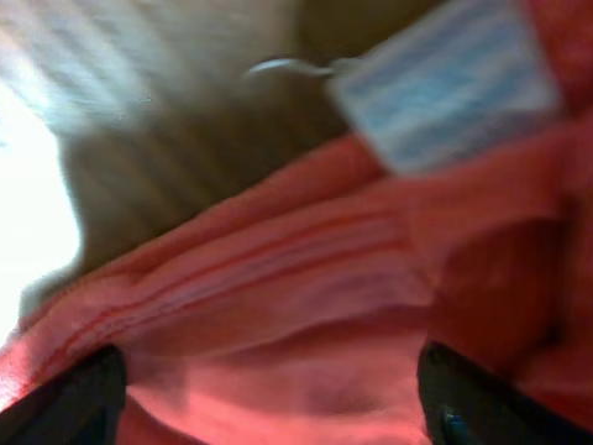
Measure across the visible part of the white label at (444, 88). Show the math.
Real span ≈ 3.8 cm
Endpoints: (360, 131), (536, 43)
Apparent span = √((536 - 360)² + (131 - 43)²) = 197 px
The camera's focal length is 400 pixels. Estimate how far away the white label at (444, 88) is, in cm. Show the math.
Distance from the camera = focal length × real span / apparent span = 400 × 3.8 / 197 = 7.7 cm
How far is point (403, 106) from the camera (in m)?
0.080
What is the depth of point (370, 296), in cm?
9.7
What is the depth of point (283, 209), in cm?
8.7
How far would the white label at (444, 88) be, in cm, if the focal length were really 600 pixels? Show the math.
Distance from the camera = focal length × real span / apparent span = 600 × 3.8 / 197 = 11.6 cm
